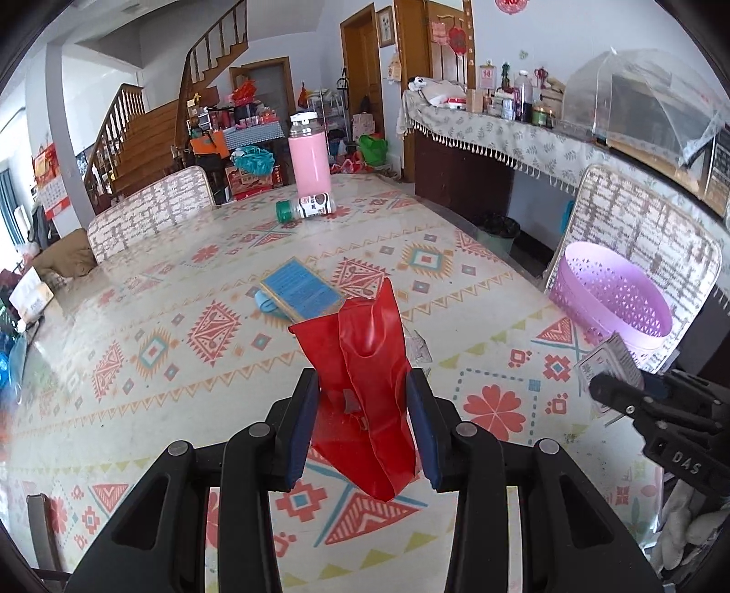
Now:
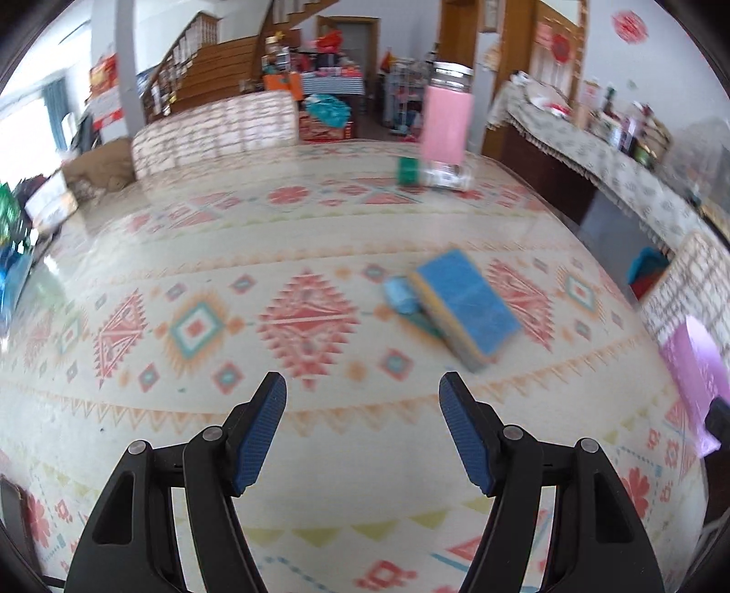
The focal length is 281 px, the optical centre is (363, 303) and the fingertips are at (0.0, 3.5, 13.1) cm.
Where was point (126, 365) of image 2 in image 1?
[114, 384]
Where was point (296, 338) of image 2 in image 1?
[207, 341]
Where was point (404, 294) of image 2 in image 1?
[264, 299]
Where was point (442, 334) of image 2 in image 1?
[288, 317]
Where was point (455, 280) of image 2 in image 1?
[290, 281]
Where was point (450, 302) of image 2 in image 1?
[284, 295]
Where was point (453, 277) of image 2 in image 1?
[289, 279]
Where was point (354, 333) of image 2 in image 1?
[238, 330]
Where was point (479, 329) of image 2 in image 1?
[305, 306]
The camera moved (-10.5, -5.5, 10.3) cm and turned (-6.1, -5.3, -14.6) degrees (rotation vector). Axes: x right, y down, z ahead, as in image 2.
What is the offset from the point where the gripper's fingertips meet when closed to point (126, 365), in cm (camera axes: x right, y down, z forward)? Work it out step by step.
Same point in image 1: (114, 384)
Lens distortion: too large to triangulate
Estimated depth ~ 16.4 cm
Right of the camera ~ -19.4 cm
Down from the camera ~ 5.1 cm
Offset = (right, down, depth) - fingertips = (-19.4, 5.1, 16.4) - (0.0, 3.5, 13.1) = (-19.4, 1.6, 3.3) cm
Would closing now pinch that exact spot? no
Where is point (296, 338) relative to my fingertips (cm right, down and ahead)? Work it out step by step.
Same point in image 1: (207, 341)
Lens distortion: significant, but it mostly cancels in the depth
Without the rotation = (207, 341) rotated by (6.1, 5.3, 14.6) degrees = (239, 275)
Parallax in y = 275 - 338 = -63 px
Pixels from centre = 275 - 303 = -28 px
Depth = (focal length * move down - pixels from centre * move ahead) / parallax = (281 * (-5.5) - (-28) * 10.3) / (-63) = (-1545.5 - (-288.4)) / (-63) = -1257.1 / (-63) = 20.0 cm
Right of the camera = (x - centre x) * depth / focal length = (296 - 363) * 20.0 / 281 = -4.8 cm
Down from the camera = (y - centre y) * depth / focal length = (338 - 303) * 20.0 / 281 = 2.5 cm
Offset = (right, down, depth) - fingertips = (-4.8, 2.5, 20.0) - (0.0, 3.5, 13.1) = (-4.8, -1.0, 6.9) cm
Would closing now pinch that exact spot? no
